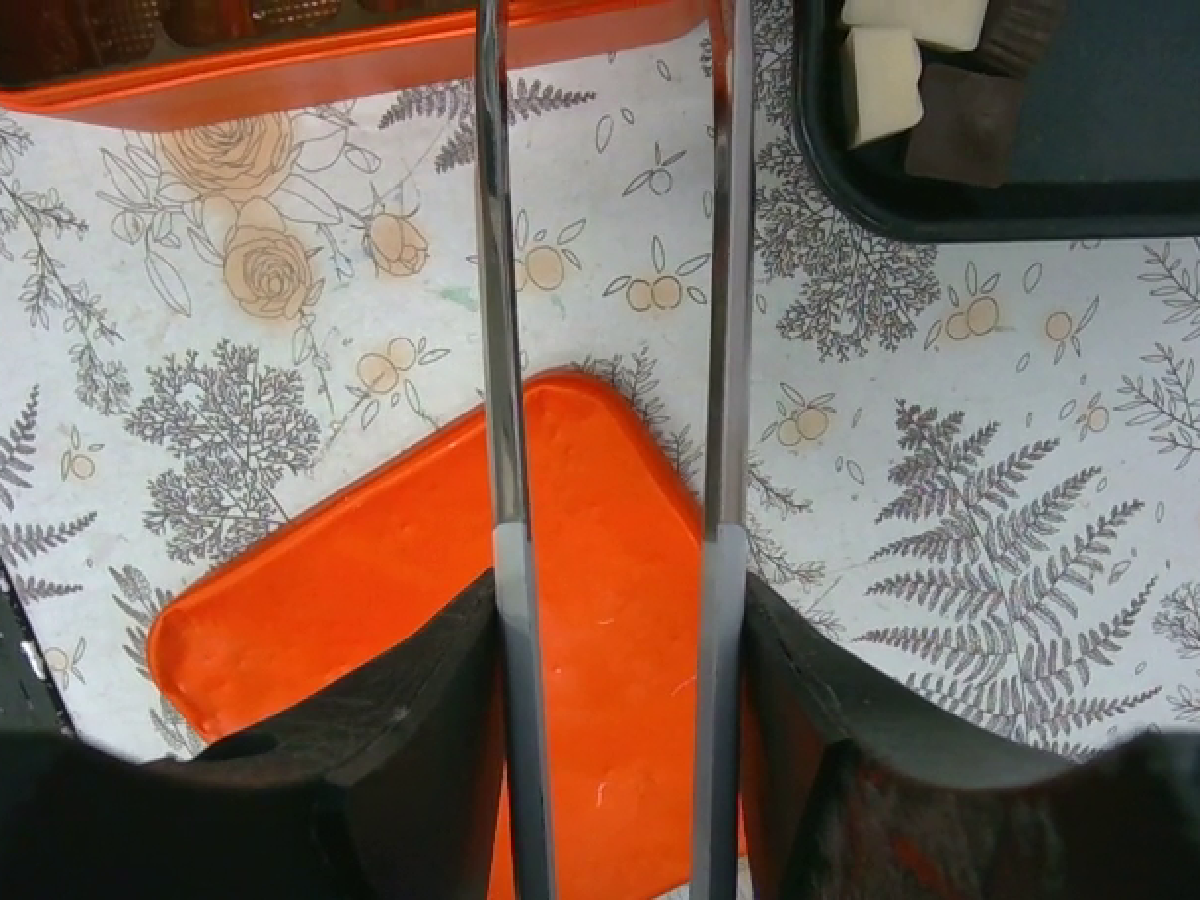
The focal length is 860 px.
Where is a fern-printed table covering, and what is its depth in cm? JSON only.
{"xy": [1102, 439], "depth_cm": 27.0}
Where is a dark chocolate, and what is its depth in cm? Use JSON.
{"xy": [964, 137], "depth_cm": 22.3}
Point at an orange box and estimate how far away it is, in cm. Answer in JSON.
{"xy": [214, 87], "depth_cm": 19.5}
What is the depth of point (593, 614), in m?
0.28
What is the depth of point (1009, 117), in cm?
22.2
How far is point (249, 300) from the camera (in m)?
0.26
